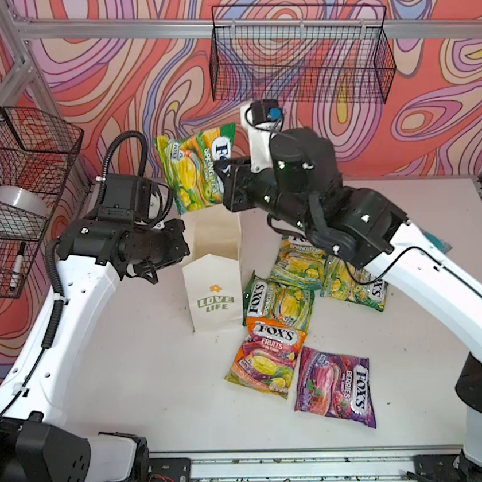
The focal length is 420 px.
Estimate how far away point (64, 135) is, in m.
0.883
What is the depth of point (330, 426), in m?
0.809
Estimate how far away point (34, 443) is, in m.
0.378
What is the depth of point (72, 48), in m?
0.963
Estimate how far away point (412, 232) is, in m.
0.476
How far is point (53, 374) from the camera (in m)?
0.417
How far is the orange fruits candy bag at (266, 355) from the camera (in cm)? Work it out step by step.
Opposite edges: (256, 387), (277, 323)
Physical size ≈ 13.4 cm
Apparent size = sqrt((277 - 256)^2 + (387 - 323)^2) = 67 px
Depth = focal length * physical size / apparent size = 420 * 13.4 / 67 = 84.0 cm
